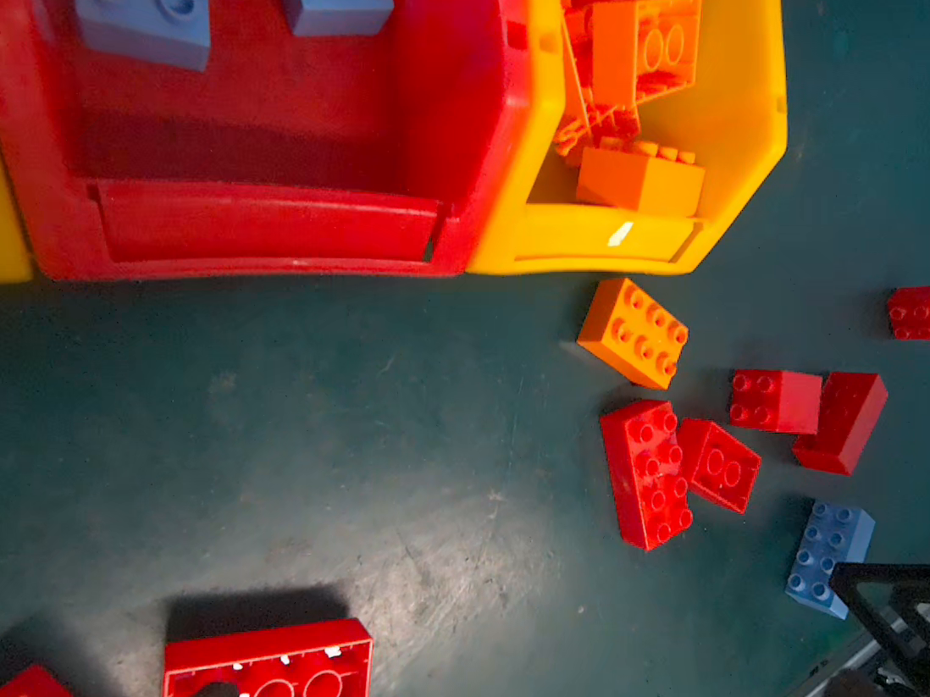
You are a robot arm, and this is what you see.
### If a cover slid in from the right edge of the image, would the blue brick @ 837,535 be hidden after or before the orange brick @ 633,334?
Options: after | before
before

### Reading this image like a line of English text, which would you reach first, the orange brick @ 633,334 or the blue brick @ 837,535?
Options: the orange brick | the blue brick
the orange brick

